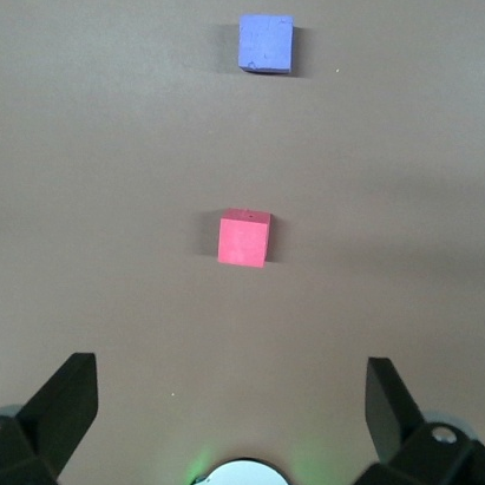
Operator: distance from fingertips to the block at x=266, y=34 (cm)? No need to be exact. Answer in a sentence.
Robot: Distance from the claw tips to the block at x=266, y=34 is estimated at 45 centimeters.
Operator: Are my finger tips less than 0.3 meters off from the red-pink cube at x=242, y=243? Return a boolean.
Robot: False
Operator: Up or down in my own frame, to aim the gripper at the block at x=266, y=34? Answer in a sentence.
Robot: For pointing at the block at x=266, y=34, the required vertical shift in the gripper's frame is up.
